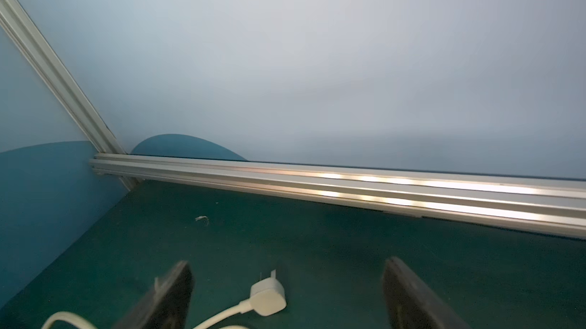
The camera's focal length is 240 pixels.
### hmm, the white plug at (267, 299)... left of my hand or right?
Confirmed: left.

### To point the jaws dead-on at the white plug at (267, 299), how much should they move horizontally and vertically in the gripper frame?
Shift 1.7 centimetres left and 17.5 centimetres down.

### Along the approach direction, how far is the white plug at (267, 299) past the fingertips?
10.3 centimetres or so.

